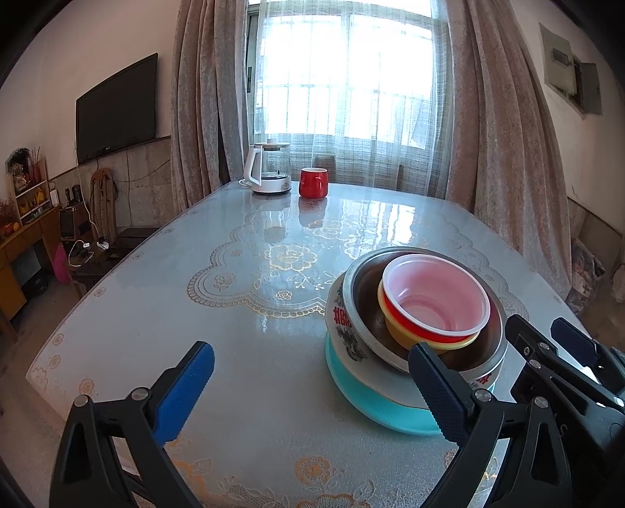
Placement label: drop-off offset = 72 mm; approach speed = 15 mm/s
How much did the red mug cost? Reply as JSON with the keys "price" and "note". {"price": null, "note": "The photo doesn't show what the mug cost, so I can't tell."}
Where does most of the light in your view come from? The bright, curtained window
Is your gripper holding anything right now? No, nothing is held
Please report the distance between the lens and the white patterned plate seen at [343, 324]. The camera is 7.9 inches from the white patterned plate seen at [343, 324].
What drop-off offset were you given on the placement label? The drop-off offset on the label is 72 mm.
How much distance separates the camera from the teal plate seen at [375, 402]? The depth is 6.9 inches.
